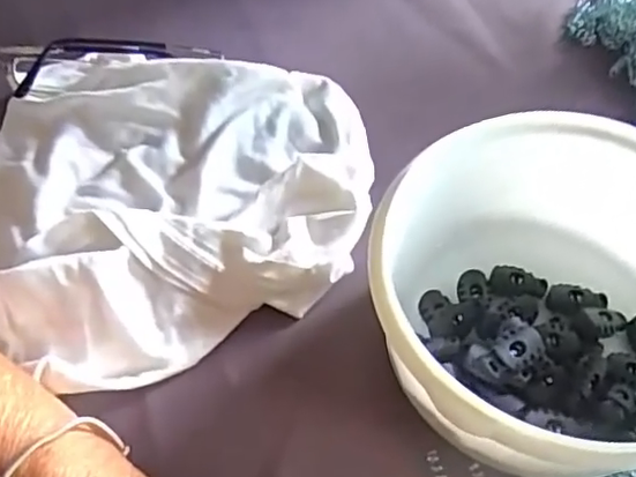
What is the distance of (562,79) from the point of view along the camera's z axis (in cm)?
44.0

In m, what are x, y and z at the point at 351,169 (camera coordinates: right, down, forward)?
(0.018, -0.037, 0.362)

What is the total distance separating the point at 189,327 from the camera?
1.080ft

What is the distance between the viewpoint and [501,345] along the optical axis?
11.33 inches

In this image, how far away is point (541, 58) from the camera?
0.449 m

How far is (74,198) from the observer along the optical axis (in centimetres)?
35.2

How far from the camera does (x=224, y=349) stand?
0.329m

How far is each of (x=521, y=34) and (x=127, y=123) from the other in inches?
10.55

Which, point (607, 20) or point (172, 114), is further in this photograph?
point (607, 20)

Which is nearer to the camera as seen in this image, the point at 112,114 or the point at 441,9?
the point at 112,114

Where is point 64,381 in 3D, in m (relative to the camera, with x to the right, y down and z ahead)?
(-0.118, 0.067, 0.310)

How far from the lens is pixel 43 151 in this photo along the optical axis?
368 mm

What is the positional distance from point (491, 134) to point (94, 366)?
0.724ft

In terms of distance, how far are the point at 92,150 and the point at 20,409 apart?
15.5cm

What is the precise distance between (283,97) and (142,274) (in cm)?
13.1

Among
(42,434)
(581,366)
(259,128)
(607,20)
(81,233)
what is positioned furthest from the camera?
(607,20)

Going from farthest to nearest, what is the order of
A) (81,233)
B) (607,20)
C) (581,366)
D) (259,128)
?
1. (607,20)
2. (259,128)
3. (81,233)
4. (581,366)

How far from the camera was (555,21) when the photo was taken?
1.500ft

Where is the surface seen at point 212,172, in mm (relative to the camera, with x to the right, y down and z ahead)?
(-56, -35, 362)

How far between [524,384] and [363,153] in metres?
0.158

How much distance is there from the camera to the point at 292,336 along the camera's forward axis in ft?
1.107

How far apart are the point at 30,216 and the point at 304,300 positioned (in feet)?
0.471
